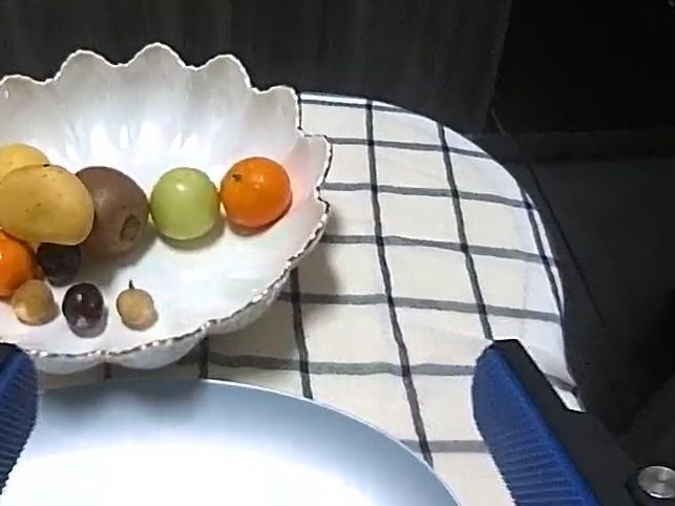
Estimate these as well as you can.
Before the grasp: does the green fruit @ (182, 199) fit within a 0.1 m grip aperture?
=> Yes
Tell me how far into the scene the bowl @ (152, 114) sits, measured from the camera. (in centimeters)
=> 51.9
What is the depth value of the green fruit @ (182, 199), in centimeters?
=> 42.5
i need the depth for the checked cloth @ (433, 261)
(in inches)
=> 17.2
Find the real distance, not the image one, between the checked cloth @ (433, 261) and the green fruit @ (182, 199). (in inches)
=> 7.0
